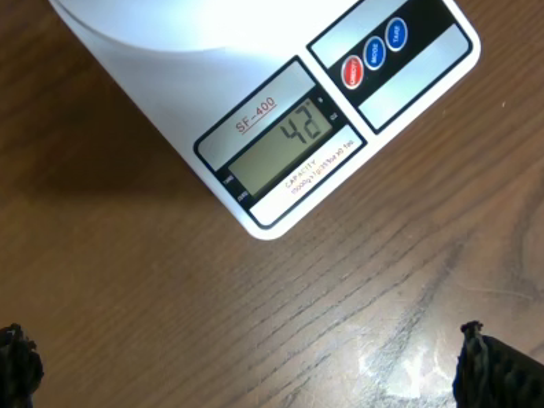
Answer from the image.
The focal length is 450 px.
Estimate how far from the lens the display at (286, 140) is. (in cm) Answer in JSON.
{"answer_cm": 21.7}
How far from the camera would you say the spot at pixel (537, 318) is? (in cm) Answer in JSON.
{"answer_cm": 24.7}
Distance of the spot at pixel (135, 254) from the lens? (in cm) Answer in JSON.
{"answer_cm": 23.0}
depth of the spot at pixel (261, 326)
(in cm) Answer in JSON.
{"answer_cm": 23.5}
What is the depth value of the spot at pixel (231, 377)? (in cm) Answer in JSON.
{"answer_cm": 23.4}
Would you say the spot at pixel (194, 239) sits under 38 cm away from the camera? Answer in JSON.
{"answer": true}
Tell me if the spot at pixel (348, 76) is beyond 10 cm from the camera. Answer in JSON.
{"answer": true}
